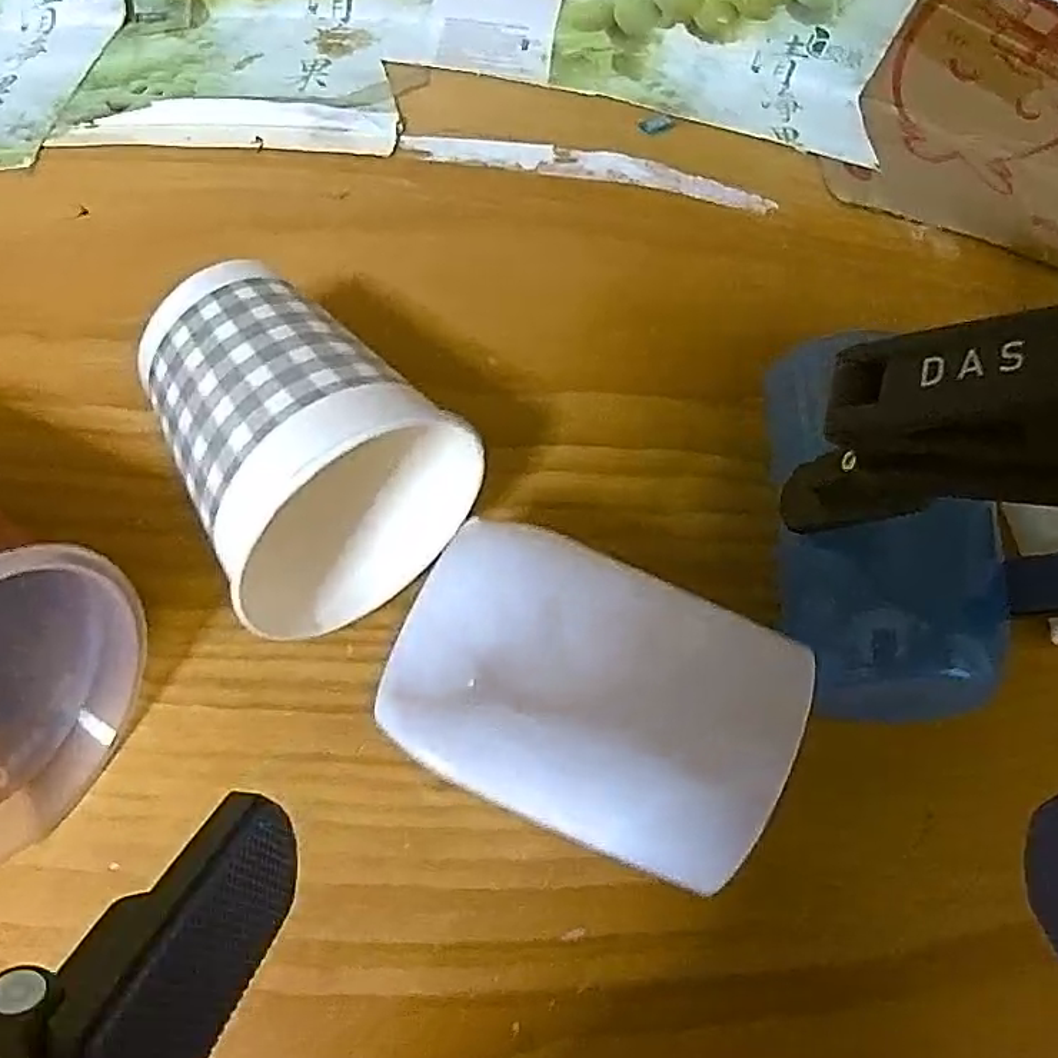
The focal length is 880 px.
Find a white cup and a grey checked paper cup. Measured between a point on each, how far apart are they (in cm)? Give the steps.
White cup: at (566, 686), depth ≈ 18.2 cm
Grey checked paper cup: at (329, 479), depth ≈ 18.3 cm
Difference across the image ≈ 6.9 cm
Depth difference = 18.3 - 18.2 = 0.1 cm
Straight-line distance = √(difference across the image² + depth difference²) = √(6.9² + 0.1²) = 6.9 cm
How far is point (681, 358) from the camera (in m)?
0.29
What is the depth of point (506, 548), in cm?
19.3
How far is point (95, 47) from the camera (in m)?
0.29
